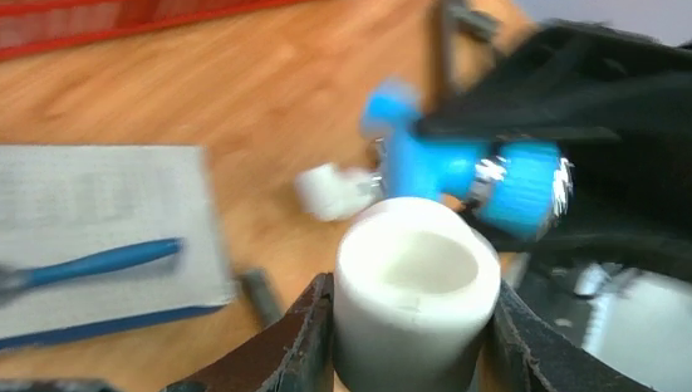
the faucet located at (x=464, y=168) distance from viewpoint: 0.18 m
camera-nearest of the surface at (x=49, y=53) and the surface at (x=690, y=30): the surface at (x=49, y=53)
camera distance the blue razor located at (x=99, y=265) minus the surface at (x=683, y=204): 0.14 m
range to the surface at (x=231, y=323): 0.39 m
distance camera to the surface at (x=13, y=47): 0.38 m
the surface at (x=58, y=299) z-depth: 0.32 m
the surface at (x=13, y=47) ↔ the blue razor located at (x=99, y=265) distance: 0.16 m
